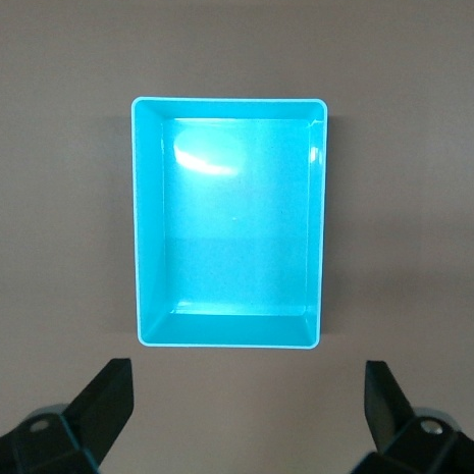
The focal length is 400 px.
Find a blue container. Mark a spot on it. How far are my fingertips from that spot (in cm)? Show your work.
Where the fingertips would meet: pixel (248, 383), depth ≈ 16.4 cm
Blue container: pixel (230, 168), depth ≈ 59.1 cm
Forward = object depth − fingertip depth = 59.1 − 16.4 = 42.7 cm
Right of the fingertips ≈ -5.3 cm
Down from the fingertips ≈ -15.9 cm
Distance = √(forward² + right² + down²) = √(42.7² + (-5.3)² + (-15.9)²) = 45.9 cm
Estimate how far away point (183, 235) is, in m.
0.60
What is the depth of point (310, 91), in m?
0.58
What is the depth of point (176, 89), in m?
0.57
